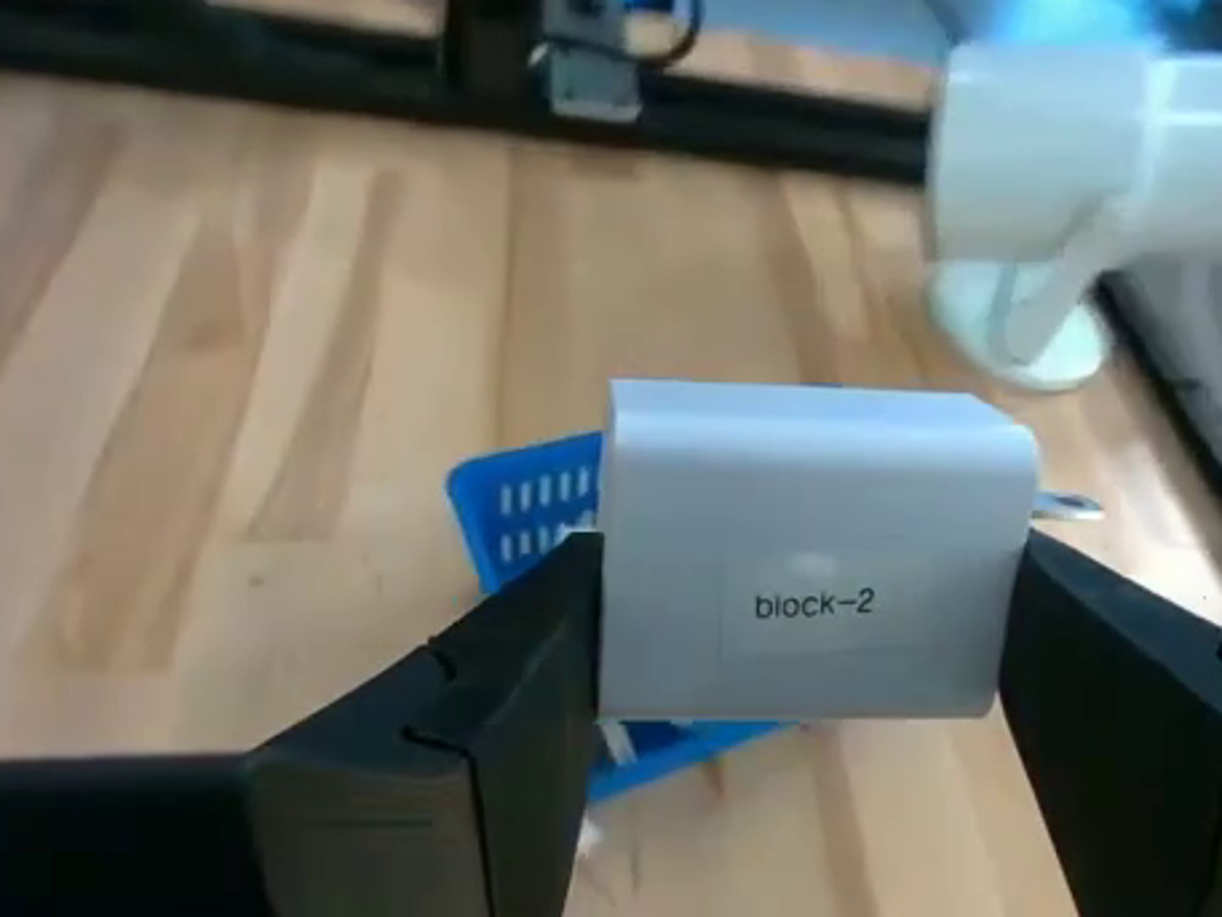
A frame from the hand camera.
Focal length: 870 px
Q: Edge to edge, how wide is the white block at pixel [811, 584]?
A: Best guess: 1.8 inches.
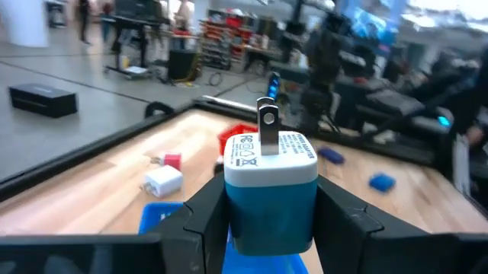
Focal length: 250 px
Q: Edge to edge, how wide is the teal-and-white charger plug at pixel [271, 186]?
A: Best guess: 1.3 inches.
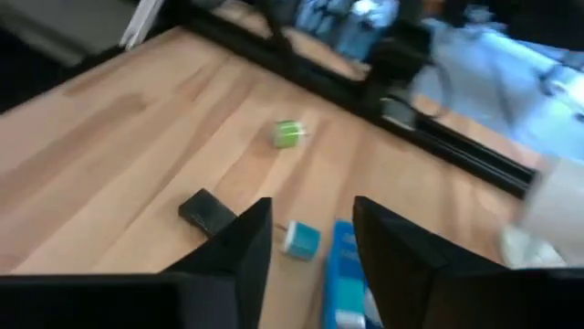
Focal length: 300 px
Q: Edge to edge, how wide is the green block at pixel [290, 133]?
A: Best guess: 1.7 inches.
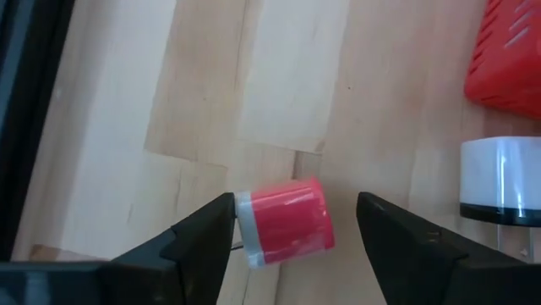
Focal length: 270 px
Q: Edge to edge, how wide is the small pink block at pixel [286, 221]?
A: Best guess: 1.3 inches.
